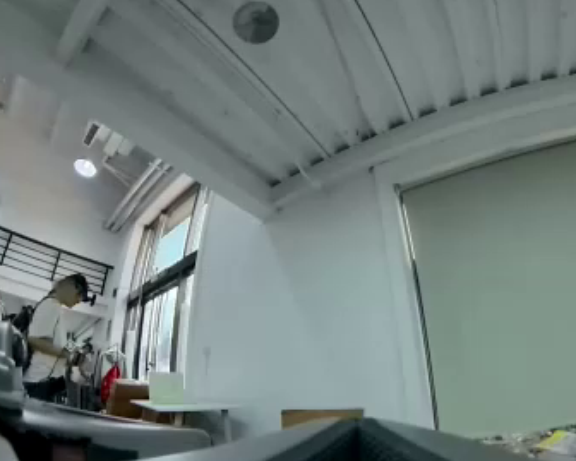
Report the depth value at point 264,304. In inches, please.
Estimated at 82.6 in.
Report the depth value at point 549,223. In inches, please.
Estimated at 42.6 in.
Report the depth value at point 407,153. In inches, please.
Estimated at 72.0 in.
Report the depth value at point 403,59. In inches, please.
Estimated at 57.6 in.
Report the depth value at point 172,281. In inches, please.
Estimated at 164.0 in.
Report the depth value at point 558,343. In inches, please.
Estimated at 30.9 in.
